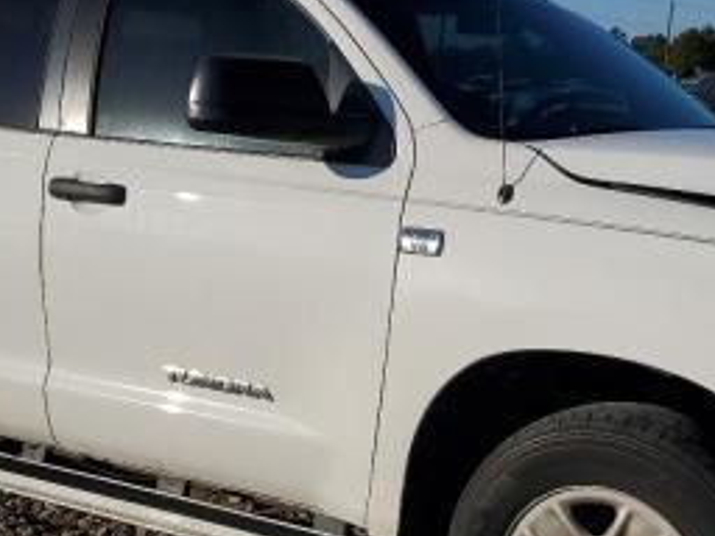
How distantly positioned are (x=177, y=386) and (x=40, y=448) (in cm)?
77

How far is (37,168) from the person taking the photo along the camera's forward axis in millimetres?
4511

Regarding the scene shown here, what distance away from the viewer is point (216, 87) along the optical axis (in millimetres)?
3806

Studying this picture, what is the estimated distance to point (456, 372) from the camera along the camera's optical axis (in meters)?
3.62

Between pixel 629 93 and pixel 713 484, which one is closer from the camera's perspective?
pixel 713 484

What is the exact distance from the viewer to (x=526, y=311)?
350cm

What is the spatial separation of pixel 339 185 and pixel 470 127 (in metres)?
0.37

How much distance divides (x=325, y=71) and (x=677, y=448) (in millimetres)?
1476

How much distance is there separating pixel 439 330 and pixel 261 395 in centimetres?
61

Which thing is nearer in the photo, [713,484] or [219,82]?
[713,484]

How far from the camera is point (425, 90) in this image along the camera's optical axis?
154 inches

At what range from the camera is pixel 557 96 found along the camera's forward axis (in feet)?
14.0

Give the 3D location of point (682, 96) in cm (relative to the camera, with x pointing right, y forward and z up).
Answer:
(104, 489, 55)

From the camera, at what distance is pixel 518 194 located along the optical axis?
11.8ft

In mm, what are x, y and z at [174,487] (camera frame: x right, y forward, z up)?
(-533, 4361, -639)

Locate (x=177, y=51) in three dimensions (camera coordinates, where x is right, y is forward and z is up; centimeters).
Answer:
(-52, 445, 62)

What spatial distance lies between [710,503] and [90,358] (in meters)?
1.94

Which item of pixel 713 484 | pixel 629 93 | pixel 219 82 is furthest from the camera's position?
pixel 629 93

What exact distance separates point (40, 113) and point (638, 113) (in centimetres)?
179

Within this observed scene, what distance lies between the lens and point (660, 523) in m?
3.32

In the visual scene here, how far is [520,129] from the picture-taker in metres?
3.94

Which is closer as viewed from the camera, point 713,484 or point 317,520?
point 713,484

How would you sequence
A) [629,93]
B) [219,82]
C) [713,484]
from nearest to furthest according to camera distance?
[713,484]
[219,82]
[629,93]
